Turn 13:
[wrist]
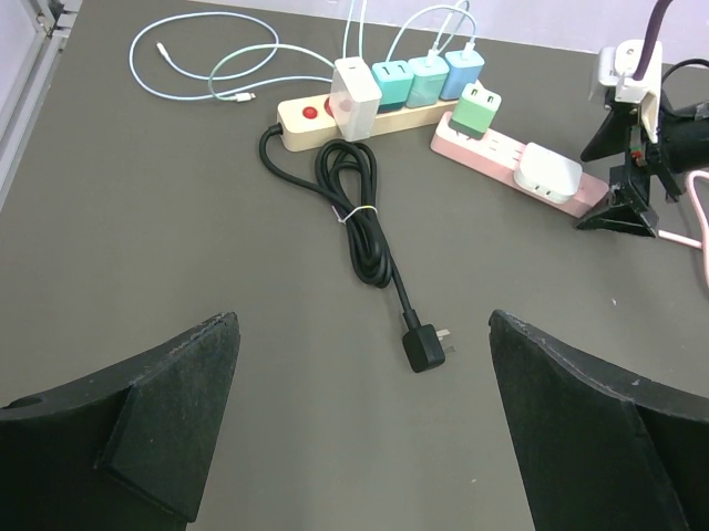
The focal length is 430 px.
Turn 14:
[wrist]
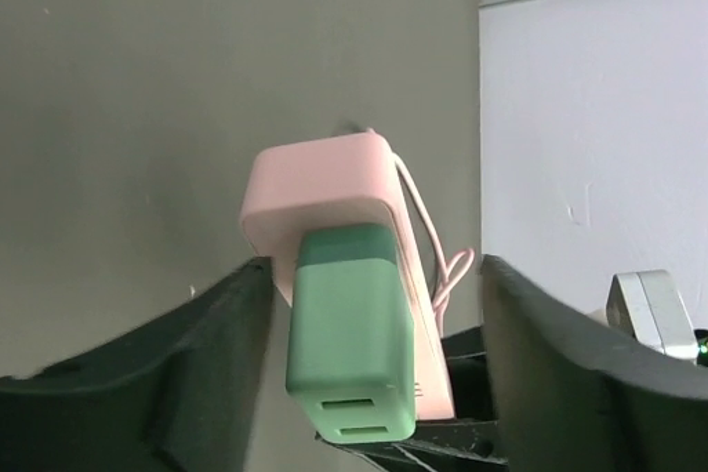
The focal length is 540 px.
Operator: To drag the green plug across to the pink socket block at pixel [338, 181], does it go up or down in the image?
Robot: up
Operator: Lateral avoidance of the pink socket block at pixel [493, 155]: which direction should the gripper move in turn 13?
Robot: left
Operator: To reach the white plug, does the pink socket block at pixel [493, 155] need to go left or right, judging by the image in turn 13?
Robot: left
